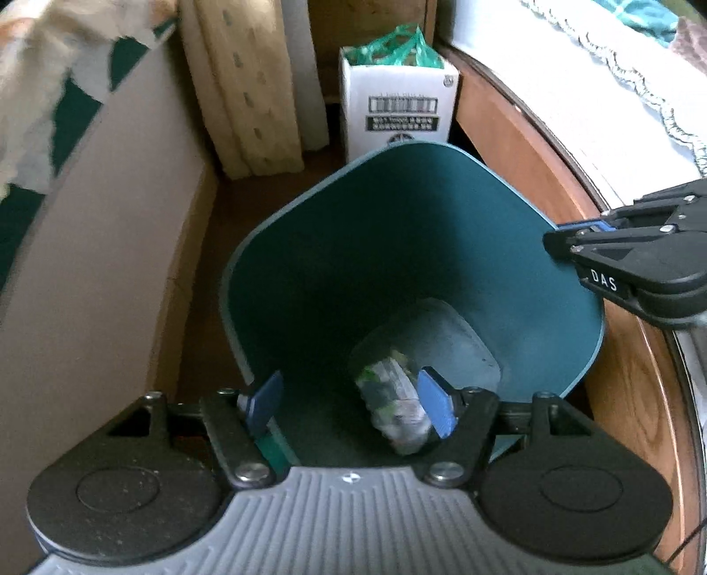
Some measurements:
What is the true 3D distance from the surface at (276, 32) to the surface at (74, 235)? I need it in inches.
16.8in
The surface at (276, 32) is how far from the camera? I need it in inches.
15.5in
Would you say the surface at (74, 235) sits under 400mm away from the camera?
yes
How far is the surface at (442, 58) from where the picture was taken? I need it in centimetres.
50.2cm
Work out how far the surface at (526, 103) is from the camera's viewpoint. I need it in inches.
15.2in
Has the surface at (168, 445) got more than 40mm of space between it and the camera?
yes
